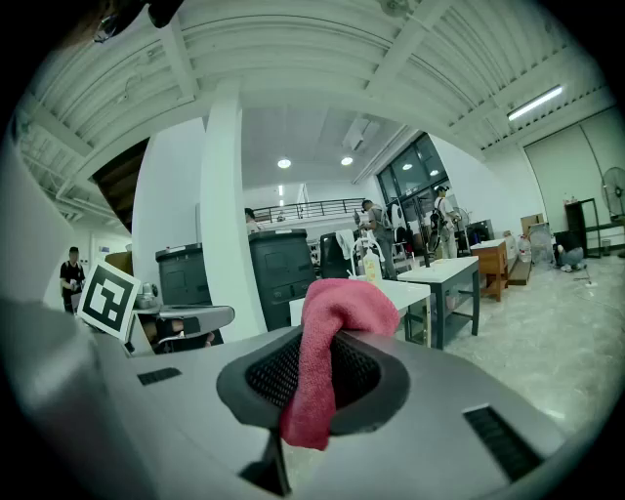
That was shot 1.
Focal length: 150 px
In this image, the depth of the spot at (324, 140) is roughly 16.1 feet.
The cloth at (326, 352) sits 0.3 feet from the camera.
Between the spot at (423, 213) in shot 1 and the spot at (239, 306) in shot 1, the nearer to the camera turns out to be the spot at (239, 306) in shot 1.
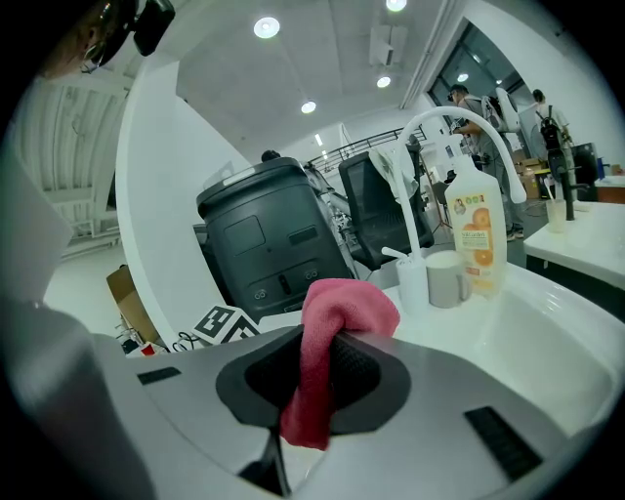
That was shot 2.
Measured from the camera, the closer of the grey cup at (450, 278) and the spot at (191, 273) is the grey cup at (450, 278).
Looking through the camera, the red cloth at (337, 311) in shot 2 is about 0.3 feet away.
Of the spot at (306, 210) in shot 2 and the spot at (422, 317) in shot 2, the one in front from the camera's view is the spot at (422, 317) in shot 2.
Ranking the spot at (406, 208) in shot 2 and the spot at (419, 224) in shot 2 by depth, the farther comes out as the spot at (419, 224) in shot 2.
